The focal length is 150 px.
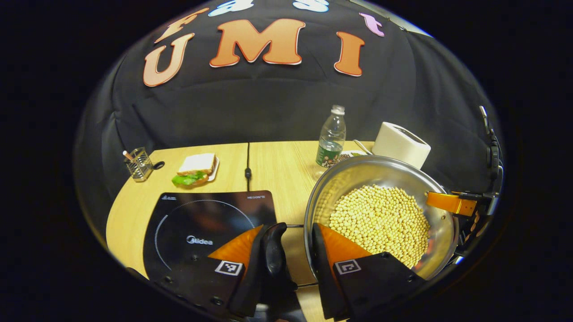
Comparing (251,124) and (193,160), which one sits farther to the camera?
(251,124)

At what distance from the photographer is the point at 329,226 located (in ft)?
0.535

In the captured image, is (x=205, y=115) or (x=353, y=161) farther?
(x=205, y=115)

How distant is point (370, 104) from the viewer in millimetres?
619

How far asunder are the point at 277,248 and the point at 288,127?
60.4 cm

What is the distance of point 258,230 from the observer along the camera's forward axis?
12.5 cm

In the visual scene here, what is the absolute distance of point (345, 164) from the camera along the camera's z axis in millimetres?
187

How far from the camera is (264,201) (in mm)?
267

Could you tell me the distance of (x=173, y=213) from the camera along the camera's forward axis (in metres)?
0.204

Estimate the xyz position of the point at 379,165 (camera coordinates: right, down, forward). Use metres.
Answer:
(0.153, 0.004, 0.201)

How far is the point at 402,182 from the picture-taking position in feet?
0.626

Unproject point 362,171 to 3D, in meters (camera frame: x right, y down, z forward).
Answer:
(0.121, 0.015, 0.205)

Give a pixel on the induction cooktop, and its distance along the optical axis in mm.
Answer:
(206,232), 186 mm

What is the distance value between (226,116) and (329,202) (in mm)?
567

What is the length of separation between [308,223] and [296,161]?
36.3 centimetres

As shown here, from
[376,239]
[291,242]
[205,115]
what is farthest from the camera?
[205,115]

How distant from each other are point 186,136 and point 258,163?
17.63 inches

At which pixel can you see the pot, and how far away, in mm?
[381,179], 209 mm

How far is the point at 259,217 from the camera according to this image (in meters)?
0.234
